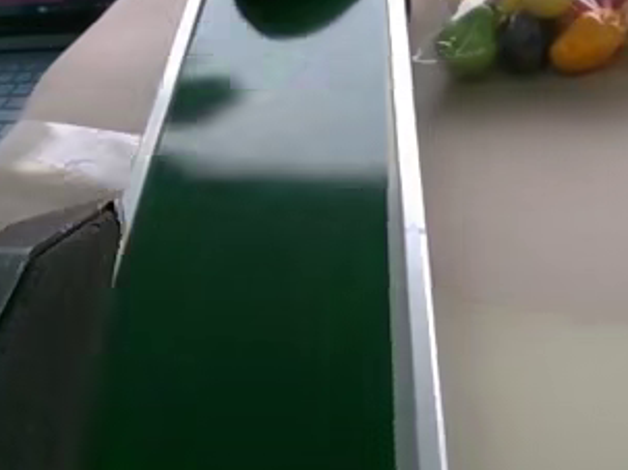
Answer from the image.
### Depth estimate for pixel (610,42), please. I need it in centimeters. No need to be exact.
~39 cm

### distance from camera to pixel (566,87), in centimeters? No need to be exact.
~42 cm

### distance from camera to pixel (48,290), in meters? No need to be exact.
~0.08 m

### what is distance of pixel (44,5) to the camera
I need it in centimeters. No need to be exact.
~69 cm

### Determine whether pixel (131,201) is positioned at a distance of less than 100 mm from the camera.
No

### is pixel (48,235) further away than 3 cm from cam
Yes

